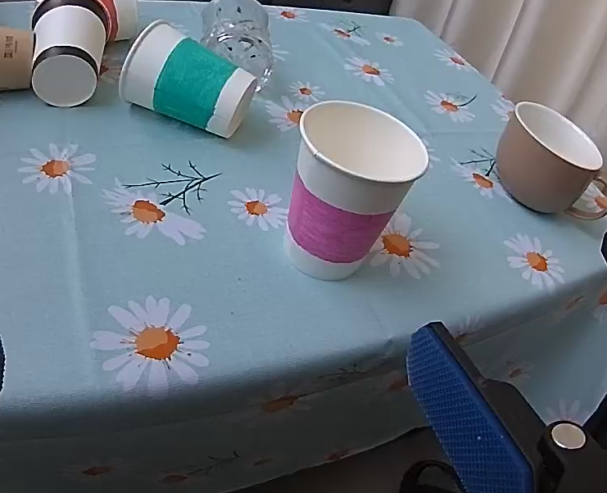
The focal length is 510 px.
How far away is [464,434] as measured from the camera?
0.092 m

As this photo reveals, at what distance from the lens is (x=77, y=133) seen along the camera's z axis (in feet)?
1.167

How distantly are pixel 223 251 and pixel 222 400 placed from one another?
0.097 meters

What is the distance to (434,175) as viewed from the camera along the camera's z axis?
444 mm

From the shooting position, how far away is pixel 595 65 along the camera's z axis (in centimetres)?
91.5

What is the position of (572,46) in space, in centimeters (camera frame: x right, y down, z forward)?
(62.8, -42.0, 96.7)

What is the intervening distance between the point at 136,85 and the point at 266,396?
247mm

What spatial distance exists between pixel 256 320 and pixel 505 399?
8.23 inches

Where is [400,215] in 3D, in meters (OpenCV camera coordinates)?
(0.076, -0.023, 0.390)

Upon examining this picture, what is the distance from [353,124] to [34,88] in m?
0.253

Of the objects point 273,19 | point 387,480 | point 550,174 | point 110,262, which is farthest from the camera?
point 387,480

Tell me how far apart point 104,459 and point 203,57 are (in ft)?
0.961

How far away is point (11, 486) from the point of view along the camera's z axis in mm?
258

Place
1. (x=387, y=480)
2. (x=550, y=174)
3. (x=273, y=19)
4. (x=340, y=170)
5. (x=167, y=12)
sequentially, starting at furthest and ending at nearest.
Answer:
(x=387, y=480) > (x=273, y=19) > (x=167, y=12) > (x=550, y=174) > (x=340, y=170)

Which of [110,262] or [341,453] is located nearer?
[110,262]

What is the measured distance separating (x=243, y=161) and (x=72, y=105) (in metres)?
0.151

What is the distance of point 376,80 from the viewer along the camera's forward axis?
550mm

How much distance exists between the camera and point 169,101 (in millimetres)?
364

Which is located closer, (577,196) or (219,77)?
(219,77)

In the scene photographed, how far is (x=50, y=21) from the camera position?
13.86 inches

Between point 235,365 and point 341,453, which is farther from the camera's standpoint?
point 341,453

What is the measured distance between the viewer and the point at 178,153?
0.370 metres

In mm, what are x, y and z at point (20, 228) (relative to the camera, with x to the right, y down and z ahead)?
(-174, -8, 279)
